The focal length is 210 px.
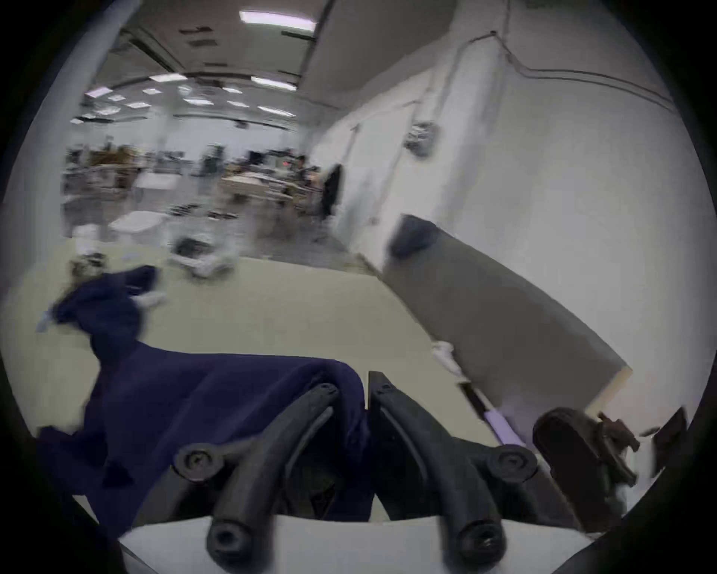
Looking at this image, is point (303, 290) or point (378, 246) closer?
point (303, 290)

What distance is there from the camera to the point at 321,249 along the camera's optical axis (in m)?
2.909

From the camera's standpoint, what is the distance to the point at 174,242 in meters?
0.622

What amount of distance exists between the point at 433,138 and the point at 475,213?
0.888 meters

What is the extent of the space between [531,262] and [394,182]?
67.78 inches

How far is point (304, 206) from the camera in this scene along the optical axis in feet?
9.595

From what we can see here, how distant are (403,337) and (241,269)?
687 millimetres

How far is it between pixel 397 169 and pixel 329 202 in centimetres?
102.8

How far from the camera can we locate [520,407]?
17.44 inches

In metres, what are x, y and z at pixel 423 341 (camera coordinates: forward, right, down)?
(0.761, 0.245, 0.201)

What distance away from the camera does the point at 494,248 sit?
169.4cm

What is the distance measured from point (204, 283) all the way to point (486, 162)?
7.976ft

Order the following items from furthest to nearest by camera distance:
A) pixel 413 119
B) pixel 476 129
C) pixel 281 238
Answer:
pixel 281 238, pixel 413 119, pixel 476 129

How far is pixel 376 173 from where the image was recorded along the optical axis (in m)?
2.740

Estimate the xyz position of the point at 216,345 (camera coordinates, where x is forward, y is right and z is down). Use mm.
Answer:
(422, -339, 138)

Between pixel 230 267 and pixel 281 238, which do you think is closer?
pixel 230 267

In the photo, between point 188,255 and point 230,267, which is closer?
point 188,255

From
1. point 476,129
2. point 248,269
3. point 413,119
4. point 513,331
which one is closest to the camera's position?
point 513,331

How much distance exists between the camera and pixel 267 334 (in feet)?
1.728

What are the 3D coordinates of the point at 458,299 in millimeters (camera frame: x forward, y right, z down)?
(720, 362, 44)

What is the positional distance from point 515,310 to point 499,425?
35.0 centimetres

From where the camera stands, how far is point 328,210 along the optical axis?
281.1 centimetres

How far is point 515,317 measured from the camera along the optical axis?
52.1cm
